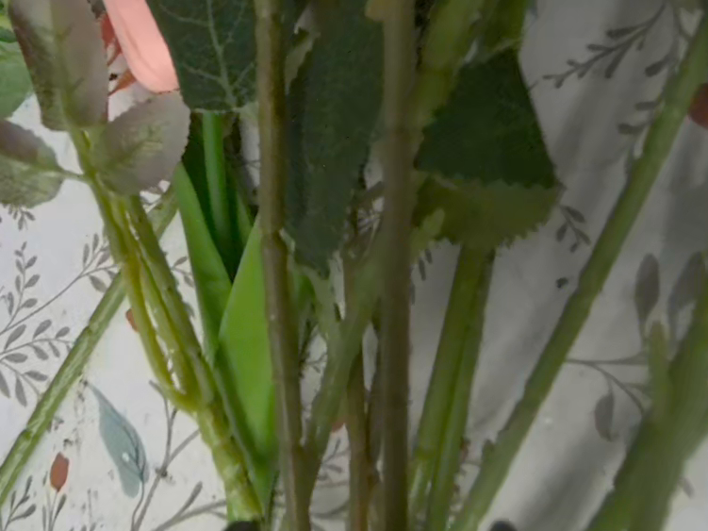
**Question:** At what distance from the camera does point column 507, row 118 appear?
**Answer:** Approximately 8.6 cm

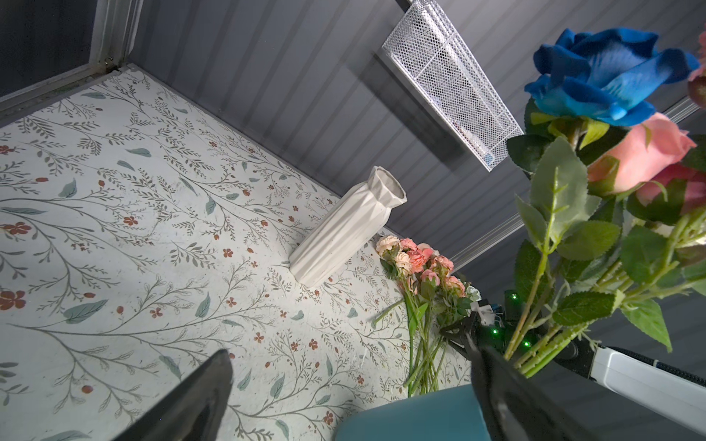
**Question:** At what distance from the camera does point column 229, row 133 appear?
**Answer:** Approximately 58.8 cm

